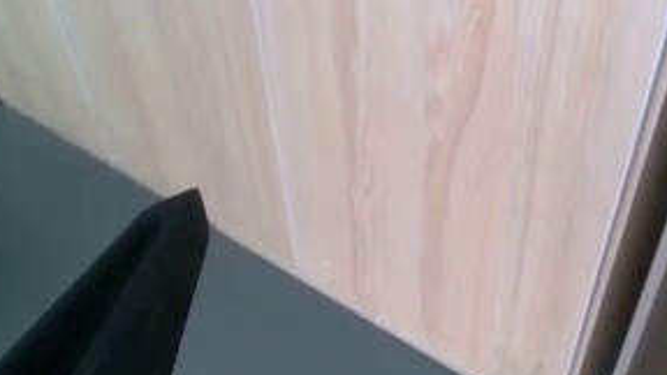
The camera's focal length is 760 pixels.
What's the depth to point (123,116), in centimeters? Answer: Along the camera's viewing axis, point (123,116) is 124.3 cm out.
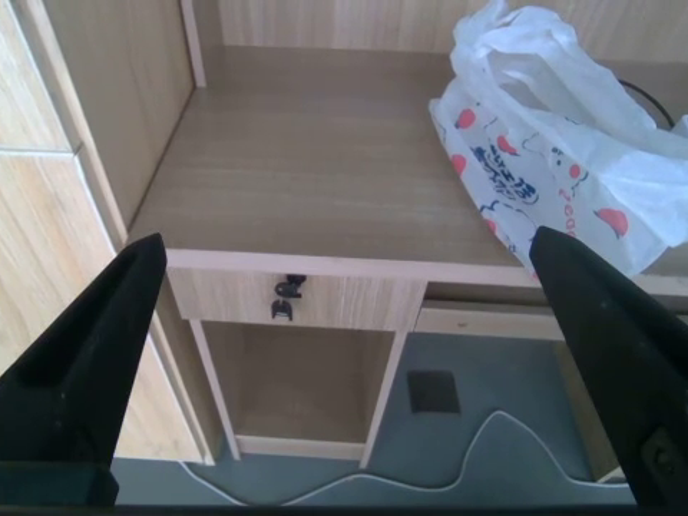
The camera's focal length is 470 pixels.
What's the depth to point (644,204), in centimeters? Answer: Along the camera's viewing axis, point (644,204) is 40.0 cm out.
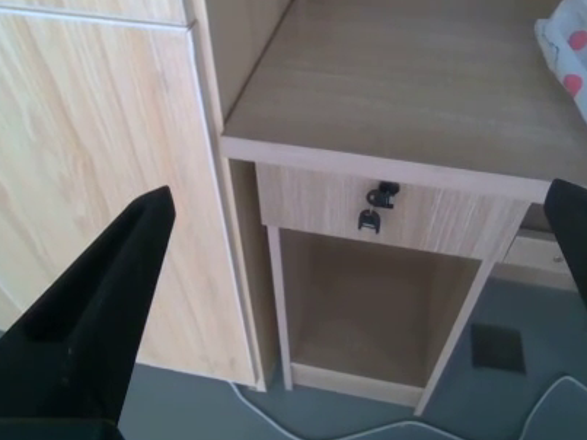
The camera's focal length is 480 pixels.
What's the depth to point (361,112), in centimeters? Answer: Along the camera's viewing axis, point (361,112) is 52.6 cm out.
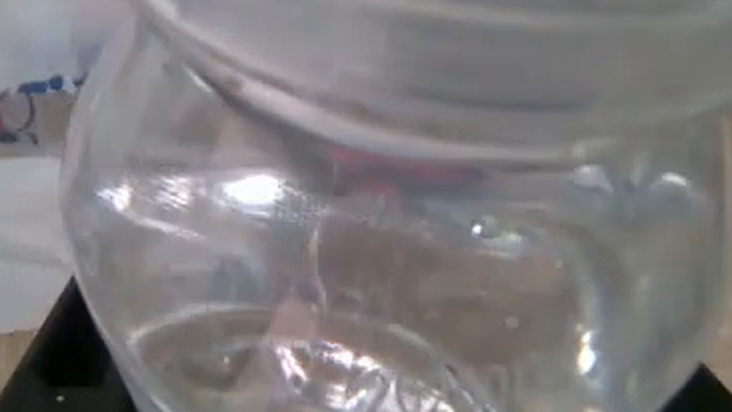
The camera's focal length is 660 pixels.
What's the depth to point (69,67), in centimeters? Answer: Along the camera's viewing axis, point (69,67) is 34.6 cm out.
